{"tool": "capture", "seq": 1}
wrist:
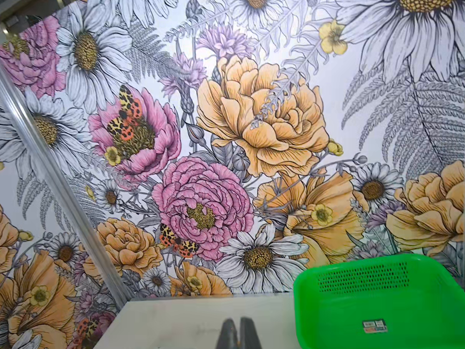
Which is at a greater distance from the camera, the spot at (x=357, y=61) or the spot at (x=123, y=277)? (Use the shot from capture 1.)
The spot at (x=123, y=277).
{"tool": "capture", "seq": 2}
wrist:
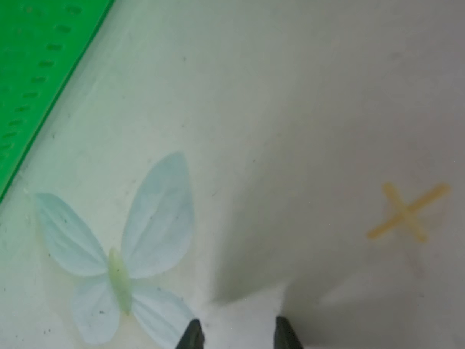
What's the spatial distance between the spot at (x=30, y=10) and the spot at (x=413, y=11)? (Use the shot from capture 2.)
10.6 cm.
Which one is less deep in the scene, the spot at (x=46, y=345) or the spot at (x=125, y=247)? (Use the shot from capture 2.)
The spot at (x=125, y=247).
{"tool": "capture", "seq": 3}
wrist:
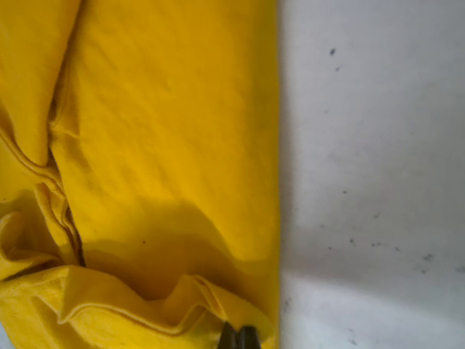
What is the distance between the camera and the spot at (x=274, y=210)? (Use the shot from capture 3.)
9.4 cm.
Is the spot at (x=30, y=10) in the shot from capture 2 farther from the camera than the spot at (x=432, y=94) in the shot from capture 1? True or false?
False.
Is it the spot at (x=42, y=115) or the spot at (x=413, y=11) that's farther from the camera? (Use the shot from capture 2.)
The spot at (x=42, y=115).
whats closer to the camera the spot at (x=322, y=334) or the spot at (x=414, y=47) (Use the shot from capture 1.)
The spot at (x=414, y=47).
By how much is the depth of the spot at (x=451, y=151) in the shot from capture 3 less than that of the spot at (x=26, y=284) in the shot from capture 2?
9.2 cm.
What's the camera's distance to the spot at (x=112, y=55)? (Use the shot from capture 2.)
10.8 cm.
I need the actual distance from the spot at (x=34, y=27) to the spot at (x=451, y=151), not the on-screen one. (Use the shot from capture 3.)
14.9 cm.
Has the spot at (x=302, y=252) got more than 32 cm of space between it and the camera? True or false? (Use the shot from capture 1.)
True.
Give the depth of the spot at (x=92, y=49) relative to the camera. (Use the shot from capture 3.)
10.7 cm.
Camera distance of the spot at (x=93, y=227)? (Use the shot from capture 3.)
13.9 cm.
